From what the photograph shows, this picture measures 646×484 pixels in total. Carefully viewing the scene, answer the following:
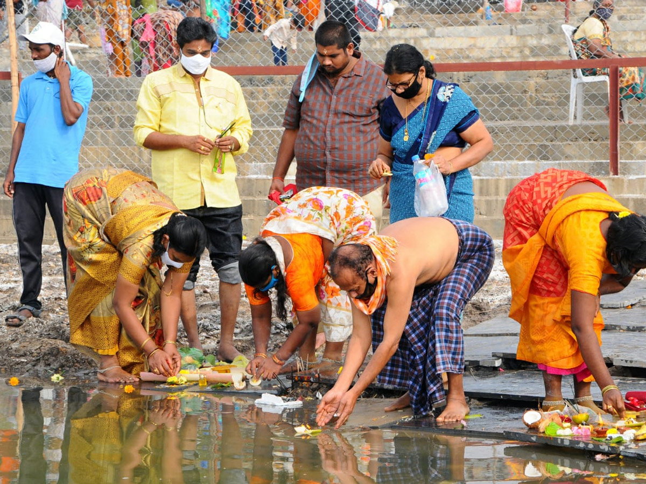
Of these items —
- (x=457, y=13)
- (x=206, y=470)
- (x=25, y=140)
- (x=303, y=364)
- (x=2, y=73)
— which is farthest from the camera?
(x=457, y=13)

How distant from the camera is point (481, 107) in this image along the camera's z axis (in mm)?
21344

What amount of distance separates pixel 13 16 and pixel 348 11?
4071 millimetres

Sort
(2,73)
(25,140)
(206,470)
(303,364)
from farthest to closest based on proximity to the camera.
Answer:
1. (2,73)
2. (25,140)
3. (303,364)
4. (206,470)

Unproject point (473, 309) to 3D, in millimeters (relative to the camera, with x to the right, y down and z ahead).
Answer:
(1211, 544, 14039)

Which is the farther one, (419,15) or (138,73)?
(419,15)

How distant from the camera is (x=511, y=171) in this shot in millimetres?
19391

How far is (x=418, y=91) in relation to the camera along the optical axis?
31.8ft

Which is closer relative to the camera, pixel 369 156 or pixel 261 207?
pixel 369 156

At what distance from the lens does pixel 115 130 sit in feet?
67.5

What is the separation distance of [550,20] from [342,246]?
59.1 feet

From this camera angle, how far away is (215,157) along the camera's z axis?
11.5 metres

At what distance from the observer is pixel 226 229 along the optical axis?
37.8 feet

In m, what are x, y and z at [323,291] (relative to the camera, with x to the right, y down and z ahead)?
(0.00, 0.28, 9.76)

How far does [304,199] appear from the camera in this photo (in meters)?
9.72

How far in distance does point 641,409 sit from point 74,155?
6.48 meters

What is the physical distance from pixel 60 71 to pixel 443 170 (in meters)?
4.36

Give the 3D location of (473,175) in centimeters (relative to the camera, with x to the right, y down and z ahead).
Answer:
(168, -74, 1947)

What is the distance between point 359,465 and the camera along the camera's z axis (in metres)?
7.07

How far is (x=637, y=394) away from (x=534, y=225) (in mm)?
904

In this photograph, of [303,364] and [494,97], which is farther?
[494,97]

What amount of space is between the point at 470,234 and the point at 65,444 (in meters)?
2.21

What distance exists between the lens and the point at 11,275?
16375 millimetres
